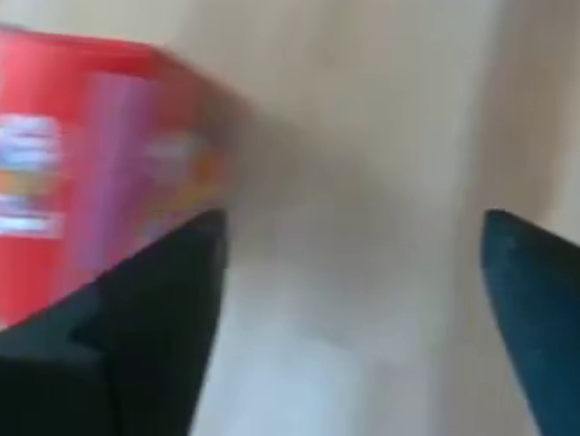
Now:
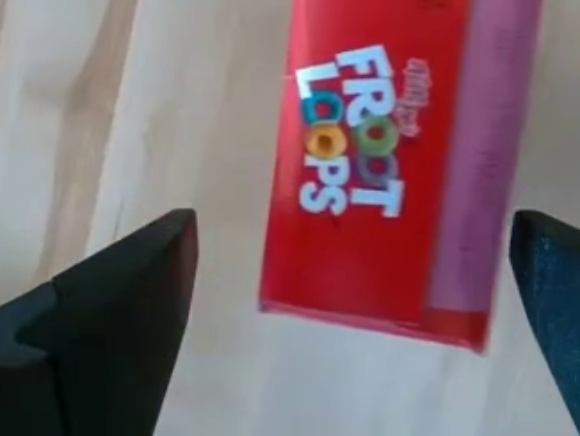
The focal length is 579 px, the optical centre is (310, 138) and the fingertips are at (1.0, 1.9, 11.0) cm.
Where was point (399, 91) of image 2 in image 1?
[63, 147]
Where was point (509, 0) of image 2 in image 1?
[124, 86]
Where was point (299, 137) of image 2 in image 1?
out of view
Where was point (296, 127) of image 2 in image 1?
out of view
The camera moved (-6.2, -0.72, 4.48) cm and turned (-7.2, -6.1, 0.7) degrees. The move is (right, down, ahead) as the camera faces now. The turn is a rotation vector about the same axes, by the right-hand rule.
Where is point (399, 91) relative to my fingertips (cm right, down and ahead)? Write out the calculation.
Match in image 1: (63, 147)
Lens distortion: small
Corrected for the turn = (63, 147) rotated by (7.2, 6.1, -0.7) degrees = (132, 78)
Parallax in x = 132 − 399 = -267 px
Pixels from centre = 132 − 310 = -178 px
Depth = (focal length × move right − pixels from centre × move ahead) / parallax = (579 × (-6.2) − (-178) × 4.48) / (-267) = (-3589.8 − (-797.44)) / (-267) = -2792.36 / (-267) = 10.5 cm
Right of the camera = (x − centre x) × depth / focal length = (399 − 310) × 10.5 / 579 = 1.6 cm
Down from the camera = (y − centre y) × depth / focal length = (91 − 138) × 10.5 / 579 = -0.9 cm
Offset = (right, down, depth) − fingertips = (1.6, -0.9, 10.5) − (1.0, 1.9, 11.0) = (0.6, -2.8, -0.5) cm
Is that point where the fingertips would close? no
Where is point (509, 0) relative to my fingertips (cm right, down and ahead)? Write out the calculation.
Match in image 1: (124, 86)
Lens distortion: small
Corrected for the turn = (124, 86) rotated by (7.2, 6.1, -0.7) degrees = (186, 16)
Parallax in x = 186 − 509 = -323 px
Pixels from centre = 186 − 310 = -124 px
Depth = (focal length × move right − pixels from centre × move ahead) / parallax = (579 × (-6.2) − (-124) × 4.48) / (-323) = (-3589.8 − (-555.52)) / (-323) = -3034.28 / (-323) = 9.4 cm
Right of the camera = (x − centre x) × depth / focal length = (509 − 310) × 9.4 / 579 = 3.2 cm
Down from the camera = (y − centre y) × depth / focal length = (0 − 138) × 9.4 / 579 = -2.2 cm
Offset = (right, down, depth) − fingertips = (3.2, -2.2, 9.4) − (1.0, 1.9, 11.0) = (2.2, -4.1, -1.6) cm
Is that point where the fingertips would close? no
